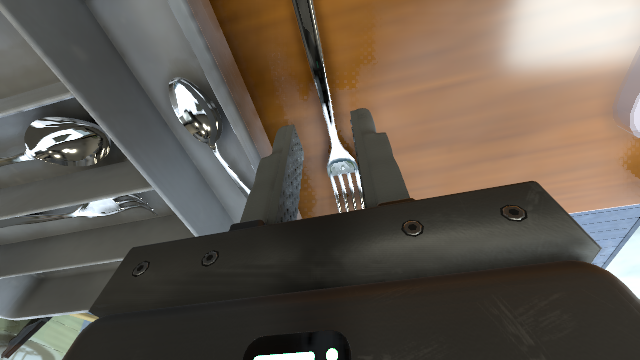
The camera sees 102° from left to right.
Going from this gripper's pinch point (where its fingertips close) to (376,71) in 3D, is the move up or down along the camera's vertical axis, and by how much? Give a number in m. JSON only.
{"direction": "up", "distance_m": 0.041}

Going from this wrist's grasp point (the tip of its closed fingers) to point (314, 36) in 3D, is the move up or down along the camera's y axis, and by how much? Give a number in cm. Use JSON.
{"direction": "up", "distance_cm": 5.4}

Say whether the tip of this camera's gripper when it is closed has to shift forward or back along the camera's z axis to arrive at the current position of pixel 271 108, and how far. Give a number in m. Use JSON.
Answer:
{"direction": "forward", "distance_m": 0.031}

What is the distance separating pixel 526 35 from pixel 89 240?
1.233ft

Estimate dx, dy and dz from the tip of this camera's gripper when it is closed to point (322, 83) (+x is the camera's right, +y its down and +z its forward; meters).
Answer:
(-0.002, -0.032, 0.011)

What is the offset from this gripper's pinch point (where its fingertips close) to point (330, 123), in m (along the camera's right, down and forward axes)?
(0.004, -0.011, 0.025)

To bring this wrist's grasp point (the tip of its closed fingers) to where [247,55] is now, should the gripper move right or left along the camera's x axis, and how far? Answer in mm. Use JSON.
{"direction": "left", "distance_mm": 47}

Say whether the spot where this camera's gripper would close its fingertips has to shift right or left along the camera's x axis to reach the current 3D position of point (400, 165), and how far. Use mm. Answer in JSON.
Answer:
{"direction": "right", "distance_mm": 61}

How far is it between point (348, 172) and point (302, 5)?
118 millimetres

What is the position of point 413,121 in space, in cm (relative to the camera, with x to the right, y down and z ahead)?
(6.6, -4.1, 18.6)

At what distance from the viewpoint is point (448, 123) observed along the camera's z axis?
187 millimetres

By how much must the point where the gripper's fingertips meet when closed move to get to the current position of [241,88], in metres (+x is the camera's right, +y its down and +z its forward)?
(-0.051, -0.028, 0.008)

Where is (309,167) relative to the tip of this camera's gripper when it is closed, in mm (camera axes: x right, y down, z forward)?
(-12, 17, 63)

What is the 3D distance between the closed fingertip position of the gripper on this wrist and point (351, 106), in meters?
0.04

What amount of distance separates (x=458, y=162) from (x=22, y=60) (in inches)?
11.86

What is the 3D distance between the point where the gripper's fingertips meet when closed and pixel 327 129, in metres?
0.04

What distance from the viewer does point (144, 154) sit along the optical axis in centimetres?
16.1

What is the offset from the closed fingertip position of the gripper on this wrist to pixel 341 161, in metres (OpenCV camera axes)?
(0.013, 0.013, 0.048)

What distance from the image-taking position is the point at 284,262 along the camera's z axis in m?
0.06

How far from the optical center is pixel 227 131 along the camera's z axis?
19.0 centimetres
